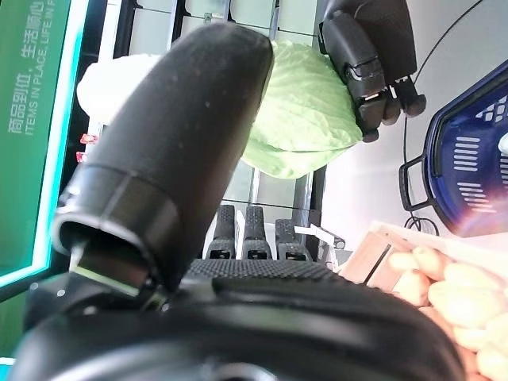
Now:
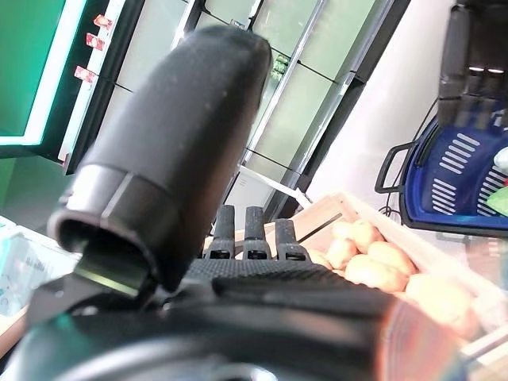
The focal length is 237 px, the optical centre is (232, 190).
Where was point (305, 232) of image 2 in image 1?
[364, 274]
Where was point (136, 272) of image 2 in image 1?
on the gripper
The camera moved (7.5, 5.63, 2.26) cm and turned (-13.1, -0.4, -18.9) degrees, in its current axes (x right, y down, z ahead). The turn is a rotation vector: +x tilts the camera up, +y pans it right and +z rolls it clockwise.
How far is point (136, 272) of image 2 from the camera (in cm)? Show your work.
Match in image 1: it moves with the camera, so can't triangulate
Depth by eye ≈ 5.5 cm
